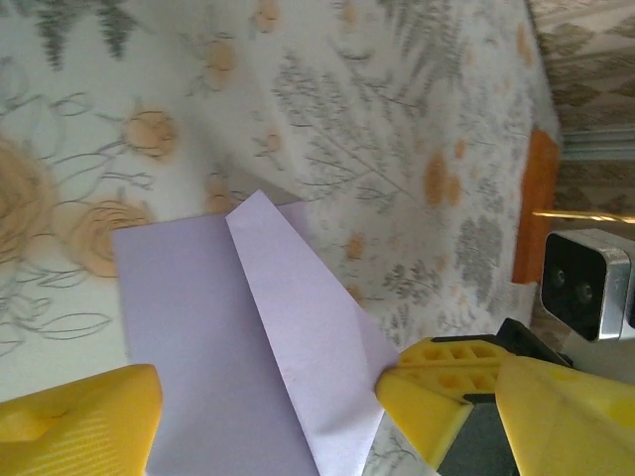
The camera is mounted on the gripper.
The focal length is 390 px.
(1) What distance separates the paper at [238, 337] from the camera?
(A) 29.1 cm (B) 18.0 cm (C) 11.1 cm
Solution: B
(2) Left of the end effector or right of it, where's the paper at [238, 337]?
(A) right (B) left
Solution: B
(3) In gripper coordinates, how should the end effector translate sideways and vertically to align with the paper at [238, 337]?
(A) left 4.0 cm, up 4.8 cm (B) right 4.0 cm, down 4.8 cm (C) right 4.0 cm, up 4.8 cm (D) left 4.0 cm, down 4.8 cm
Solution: D
